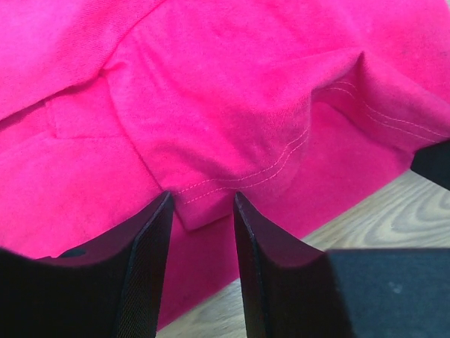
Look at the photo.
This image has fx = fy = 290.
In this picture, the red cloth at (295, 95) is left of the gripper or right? Right
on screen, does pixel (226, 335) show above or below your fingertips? Below
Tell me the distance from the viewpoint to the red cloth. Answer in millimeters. 128 mm
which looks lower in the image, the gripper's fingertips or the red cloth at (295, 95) The gripper's fingertips
